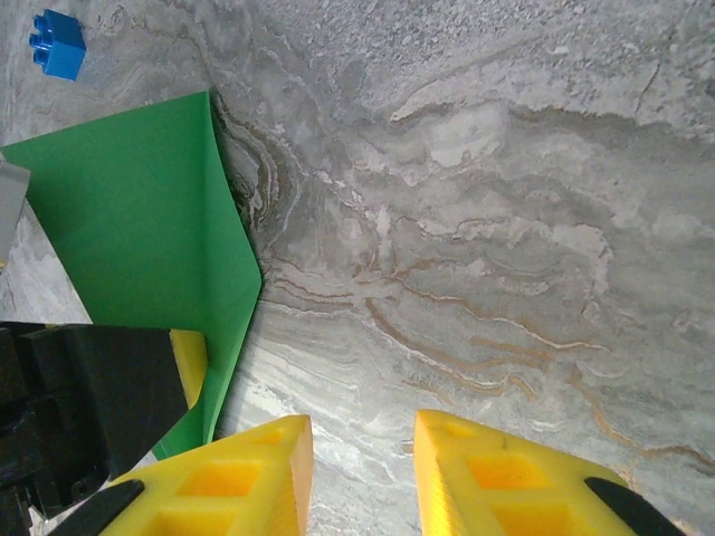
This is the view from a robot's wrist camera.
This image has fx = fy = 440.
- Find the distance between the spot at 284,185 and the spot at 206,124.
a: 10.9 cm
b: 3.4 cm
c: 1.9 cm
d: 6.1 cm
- d
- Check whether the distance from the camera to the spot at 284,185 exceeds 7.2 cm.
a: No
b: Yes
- b
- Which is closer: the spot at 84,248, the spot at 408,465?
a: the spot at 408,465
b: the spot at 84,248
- a
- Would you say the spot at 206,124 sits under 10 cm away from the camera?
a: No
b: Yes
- a
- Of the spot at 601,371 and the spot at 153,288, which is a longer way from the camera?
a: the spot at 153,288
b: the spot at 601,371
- a
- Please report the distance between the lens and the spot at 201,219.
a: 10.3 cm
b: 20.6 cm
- b
